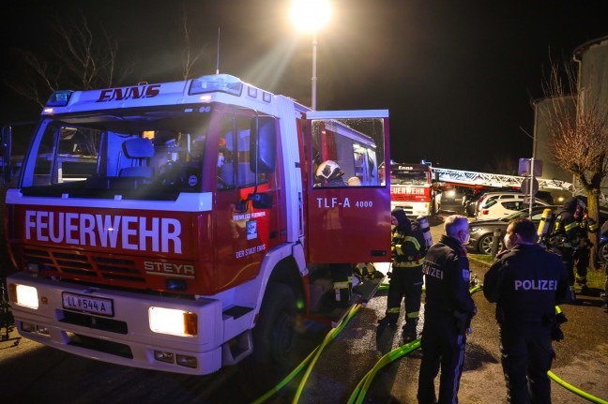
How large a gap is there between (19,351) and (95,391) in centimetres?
140

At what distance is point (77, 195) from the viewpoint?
11.0 ft

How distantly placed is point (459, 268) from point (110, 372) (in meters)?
3.51

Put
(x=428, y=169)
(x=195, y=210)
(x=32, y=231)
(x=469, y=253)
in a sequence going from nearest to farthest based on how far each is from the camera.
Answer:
(x=195, y=210) → (x=32, y=231) → (x=469, y=253) → (x=428, y=169)

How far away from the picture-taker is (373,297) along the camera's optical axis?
23.6 ft

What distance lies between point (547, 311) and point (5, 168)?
4.78 metres

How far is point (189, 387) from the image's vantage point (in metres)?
3.97

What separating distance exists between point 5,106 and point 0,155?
16585mm

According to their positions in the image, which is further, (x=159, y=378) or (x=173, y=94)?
(x=159, y=378)

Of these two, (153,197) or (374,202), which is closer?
(153,197)

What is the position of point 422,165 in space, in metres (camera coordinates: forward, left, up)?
(18.61, -5.23, 1.61)

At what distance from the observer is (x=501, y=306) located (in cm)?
330

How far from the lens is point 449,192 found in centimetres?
3203

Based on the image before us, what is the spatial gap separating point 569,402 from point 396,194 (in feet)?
46.1

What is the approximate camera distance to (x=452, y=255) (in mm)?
3439

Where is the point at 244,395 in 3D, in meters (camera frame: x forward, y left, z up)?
(3.86, 0.54, -1.77)

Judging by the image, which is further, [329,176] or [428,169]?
[428,169]

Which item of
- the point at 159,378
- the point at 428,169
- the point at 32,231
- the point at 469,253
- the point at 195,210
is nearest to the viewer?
the point at 195,210

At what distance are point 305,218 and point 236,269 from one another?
1547 millimetres

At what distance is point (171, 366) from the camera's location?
3.05 m

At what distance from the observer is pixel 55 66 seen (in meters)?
15.0

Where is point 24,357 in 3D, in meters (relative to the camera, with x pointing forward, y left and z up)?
(4.48, 2.96, -1.65)

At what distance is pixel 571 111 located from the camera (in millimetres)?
10734
